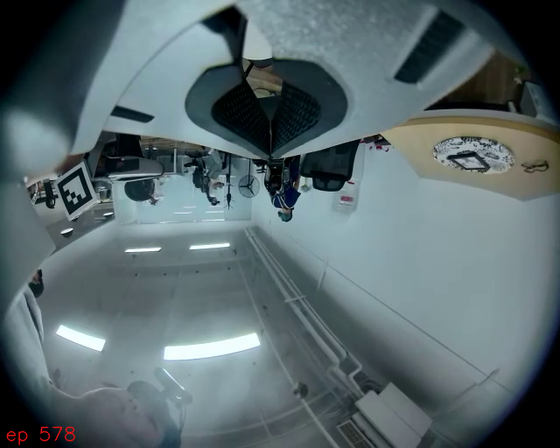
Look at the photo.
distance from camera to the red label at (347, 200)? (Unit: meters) 1.46 m
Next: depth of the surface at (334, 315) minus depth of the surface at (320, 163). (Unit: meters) 0.72 m
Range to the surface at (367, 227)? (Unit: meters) 1.41 m
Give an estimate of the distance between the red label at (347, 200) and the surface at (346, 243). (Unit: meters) 0.62 m
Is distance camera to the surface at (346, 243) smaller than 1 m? no
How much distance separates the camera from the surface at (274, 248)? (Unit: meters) 3.98 m
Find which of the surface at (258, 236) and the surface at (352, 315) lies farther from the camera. the surface at (258, 236)
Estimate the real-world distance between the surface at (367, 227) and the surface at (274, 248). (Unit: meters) 2.90 m
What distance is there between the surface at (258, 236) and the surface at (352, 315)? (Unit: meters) 4.23 m
